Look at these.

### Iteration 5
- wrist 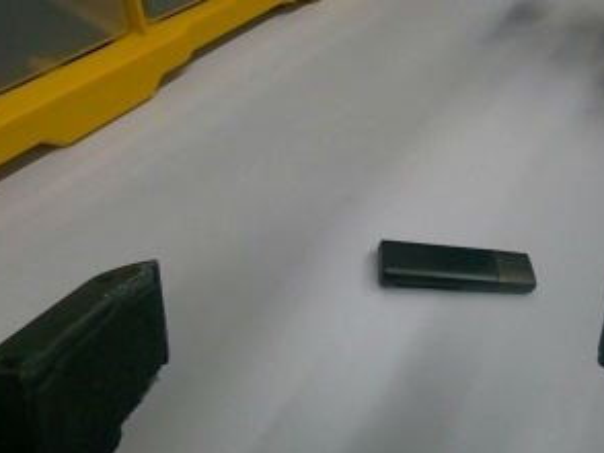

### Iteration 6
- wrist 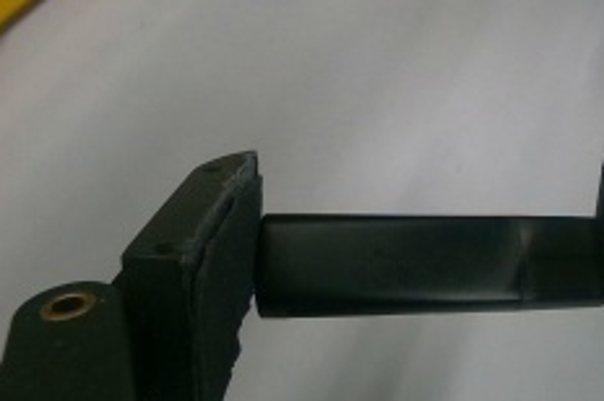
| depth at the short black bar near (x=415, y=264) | 8.4 centimeters |
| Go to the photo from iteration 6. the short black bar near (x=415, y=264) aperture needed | 1.4 centimeters |
